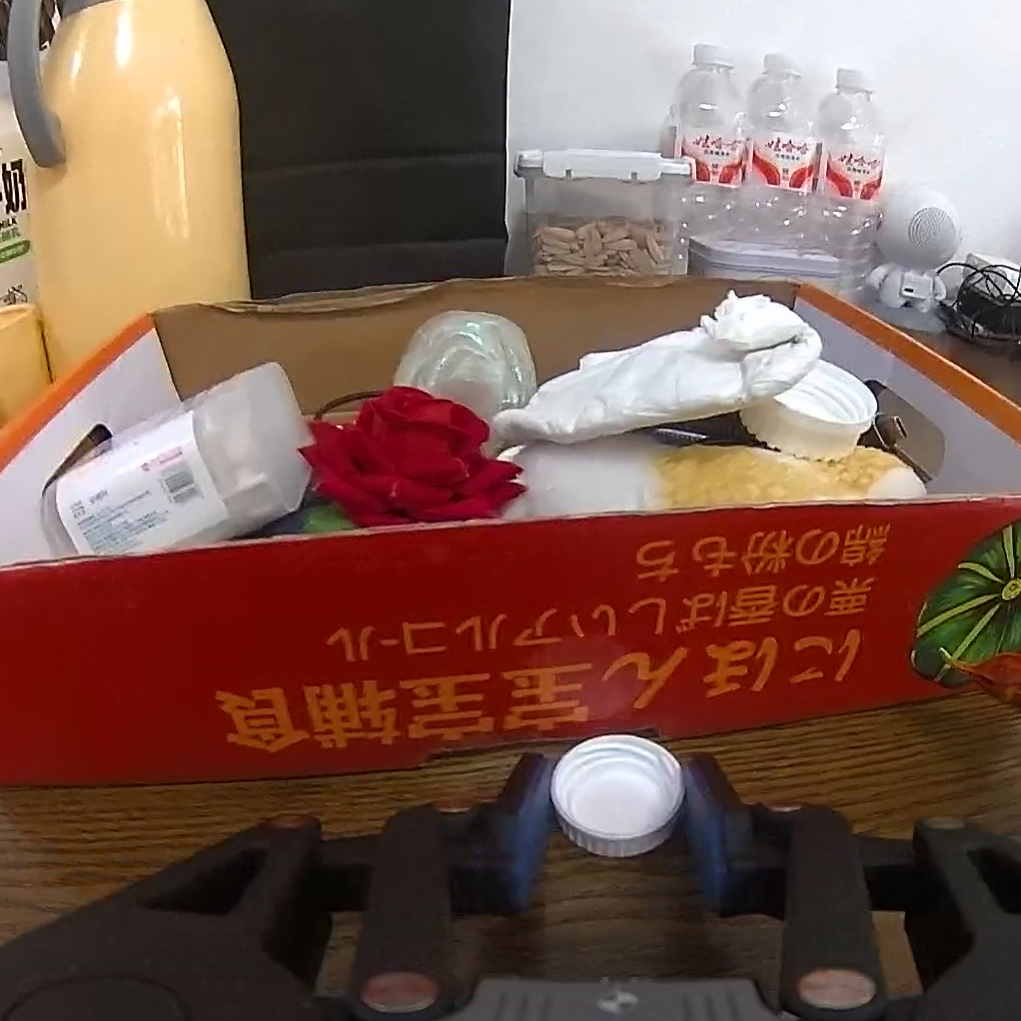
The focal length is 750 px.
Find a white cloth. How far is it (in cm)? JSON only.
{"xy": [750, 349], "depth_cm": 18.3}
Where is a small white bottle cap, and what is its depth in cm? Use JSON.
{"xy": [616, 786], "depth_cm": 15.2}
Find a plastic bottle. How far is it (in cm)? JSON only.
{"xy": [711, 128], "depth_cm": 50.0}
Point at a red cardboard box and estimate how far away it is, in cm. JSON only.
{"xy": [389, 646], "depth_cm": 14.6}
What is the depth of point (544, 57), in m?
0.483
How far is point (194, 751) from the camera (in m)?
0.152
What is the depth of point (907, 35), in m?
0.497
